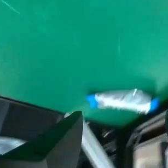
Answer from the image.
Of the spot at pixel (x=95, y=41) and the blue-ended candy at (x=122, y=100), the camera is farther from the blue-ended candy at (x=122, y=100).
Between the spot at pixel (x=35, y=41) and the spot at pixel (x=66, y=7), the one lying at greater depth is the spot at pixel (x=35, y=41).
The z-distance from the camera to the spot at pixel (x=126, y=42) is 170mm.
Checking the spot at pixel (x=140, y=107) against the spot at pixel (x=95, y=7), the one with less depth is the spot at pixel (x=95, y=7).
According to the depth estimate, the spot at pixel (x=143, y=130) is 291mm from the camera.
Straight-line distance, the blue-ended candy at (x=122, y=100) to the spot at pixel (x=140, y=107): 28mm.
